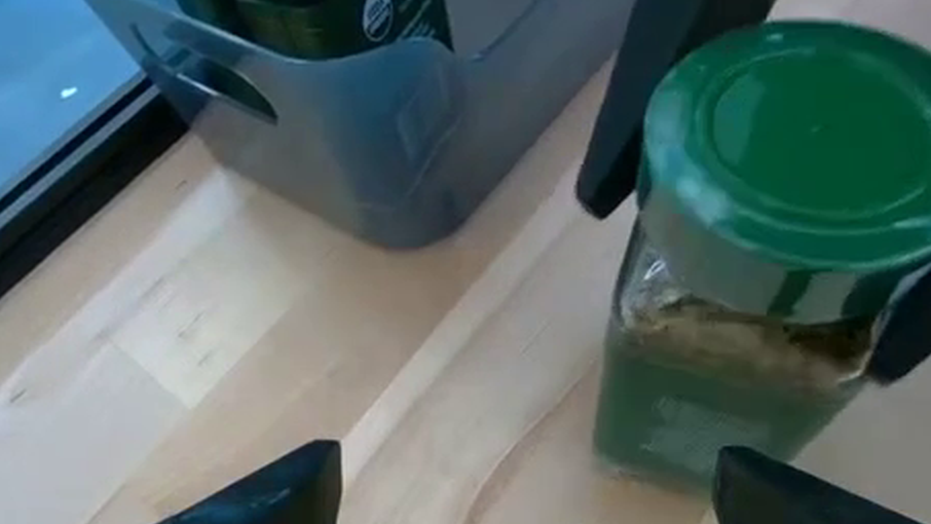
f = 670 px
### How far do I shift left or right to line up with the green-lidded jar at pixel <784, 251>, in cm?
right by 2.9

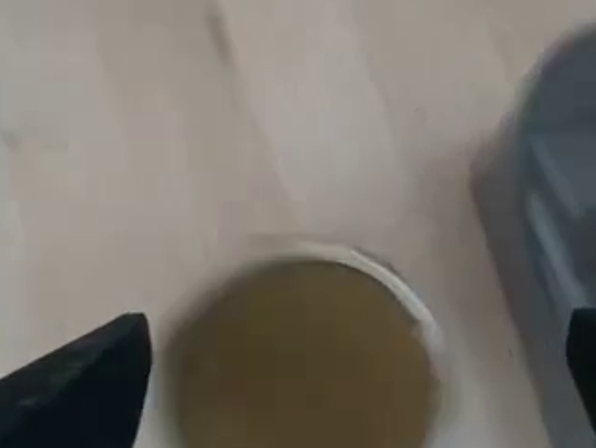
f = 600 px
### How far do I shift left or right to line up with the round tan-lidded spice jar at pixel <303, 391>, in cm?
left by 1.1

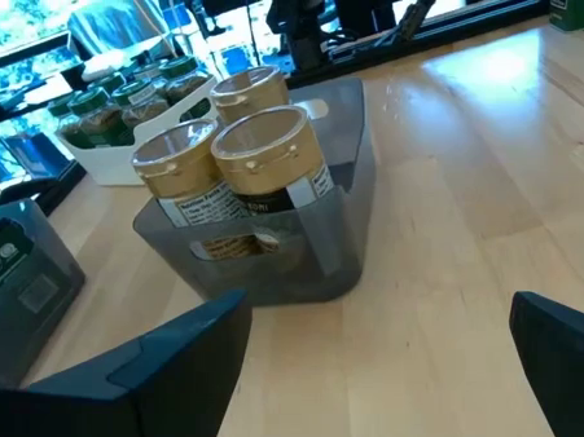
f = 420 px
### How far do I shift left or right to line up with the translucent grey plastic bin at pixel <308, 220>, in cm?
left by 3.0

